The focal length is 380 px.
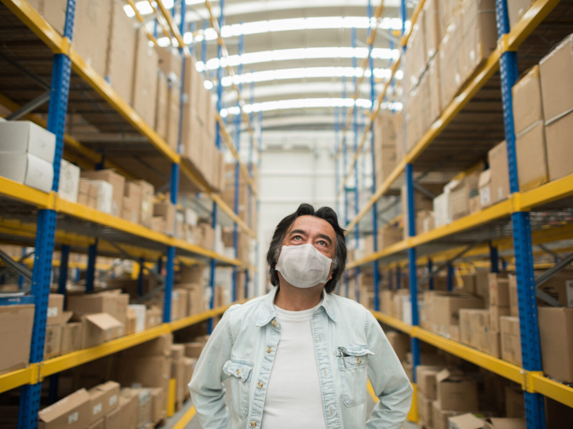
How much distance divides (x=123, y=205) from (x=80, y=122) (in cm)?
95

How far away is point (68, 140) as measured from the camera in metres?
3.58

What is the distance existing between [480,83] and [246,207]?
284 inches

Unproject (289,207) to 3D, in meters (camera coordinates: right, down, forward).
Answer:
(0.10, -0.28, 14.59)

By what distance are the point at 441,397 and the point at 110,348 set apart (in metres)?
2.79

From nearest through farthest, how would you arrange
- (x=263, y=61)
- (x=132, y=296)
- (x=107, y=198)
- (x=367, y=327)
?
(x=367, y=327) < (x=107, y=198) < (x=132, y=296) < (x=263, y=61)

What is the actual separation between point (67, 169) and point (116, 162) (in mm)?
2113

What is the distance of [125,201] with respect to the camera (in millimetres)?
3252

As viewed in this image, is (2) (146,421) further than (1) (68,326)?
Yes

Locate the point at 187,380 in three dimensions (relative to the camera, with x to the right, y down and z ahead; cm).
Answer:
(-121, 204, 463)

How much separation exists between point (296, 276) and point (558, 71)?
1.64 meters

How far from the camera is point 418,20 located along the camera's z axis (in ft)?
13.1

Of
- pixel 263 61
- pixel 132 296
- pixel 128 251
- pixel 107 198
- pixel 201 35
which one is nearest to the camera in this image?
pixel 107 198

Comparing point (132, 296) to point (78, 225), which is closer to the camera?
point (78, 225)

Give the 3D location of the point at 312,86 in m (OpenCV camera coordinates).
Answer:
(0.83, -4.08, 12.01)

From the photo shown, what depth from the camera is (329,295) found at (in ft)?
5.54

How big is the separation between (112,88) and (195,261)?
22.5 ft

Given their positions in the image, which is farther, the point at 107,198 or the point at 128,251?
the point at 128,251

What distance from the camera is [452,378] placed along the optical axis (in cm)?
329

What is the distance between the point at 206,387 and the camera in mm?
1573

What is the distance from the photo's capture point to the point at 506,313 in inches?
98.3

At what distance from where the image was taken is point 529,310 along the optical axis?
6.69ft

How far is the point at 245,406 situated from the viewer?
1443mm
